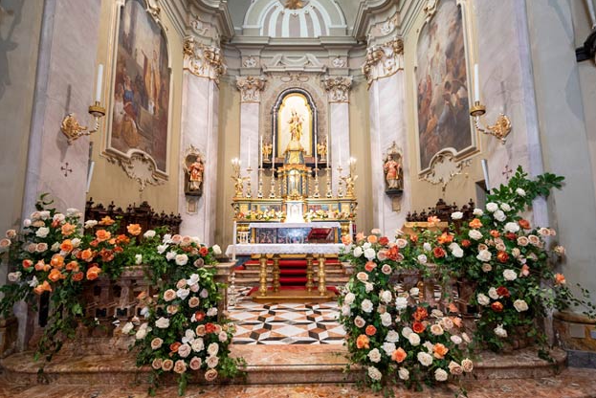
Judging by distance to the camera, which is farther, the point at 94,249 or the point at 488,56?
the point at 488,56

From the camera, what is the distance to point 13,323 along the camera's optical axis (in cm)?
289

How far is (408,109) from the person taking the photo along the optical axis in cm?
984

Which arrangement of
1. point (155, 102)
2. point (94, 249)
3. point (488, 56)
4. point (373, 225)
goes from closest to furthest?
point (94, 249), point (488, 56), point (155, 102), point (373, 225)

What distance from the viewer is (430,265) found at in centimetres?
287

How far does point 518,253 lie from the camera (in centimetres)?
278

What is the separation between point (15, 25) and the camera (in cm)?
321

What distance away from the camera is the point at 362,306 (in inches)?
94.8

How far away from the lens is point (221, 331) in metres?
2.54

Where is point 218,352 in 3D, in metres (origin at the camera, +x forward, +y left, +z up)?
(2.62, 0.67, -1.29)

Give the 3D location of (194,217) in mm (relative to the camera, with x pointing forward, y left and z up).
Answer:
(9850, 3259, -588)

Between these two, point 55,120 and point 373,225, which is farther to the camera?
point 373,225

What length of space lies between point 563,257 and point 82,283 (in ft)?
14.8

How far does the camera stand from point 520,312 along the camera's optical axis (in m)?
2.84

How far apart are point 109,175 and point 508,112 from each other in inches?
261

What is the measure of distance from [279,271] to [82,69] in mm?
4501

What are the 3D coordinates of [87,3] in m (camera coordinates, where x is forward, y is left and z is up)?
(3.82, 2.58, 2.40)

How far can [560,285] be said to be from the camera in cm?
300

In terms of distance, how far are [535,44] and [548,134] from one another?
1013 mm

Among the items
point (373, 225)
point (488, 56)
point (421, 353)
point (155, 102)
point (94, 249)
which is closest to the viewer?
point (421, 353)

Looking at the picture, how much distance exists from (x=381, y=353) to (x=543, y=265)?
183 centimetres

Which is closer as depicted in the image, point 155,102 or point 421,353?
point 421,353

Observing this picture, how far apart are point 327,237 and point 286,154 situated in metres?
5.64
